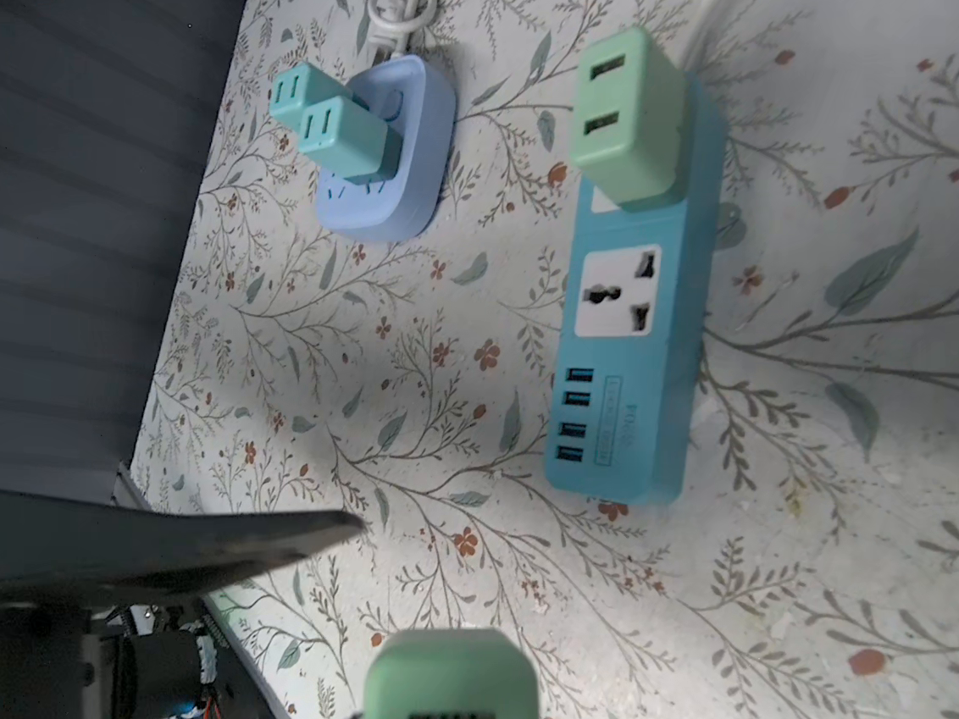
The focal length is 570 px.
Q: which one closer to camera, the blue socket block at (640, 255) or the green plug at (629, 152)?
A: green plug
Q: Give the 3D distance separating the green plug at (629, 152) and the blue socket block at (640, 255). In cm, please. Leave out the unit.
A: 4.8
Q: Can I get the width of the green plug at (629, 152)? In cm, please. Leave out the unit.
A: 4.2
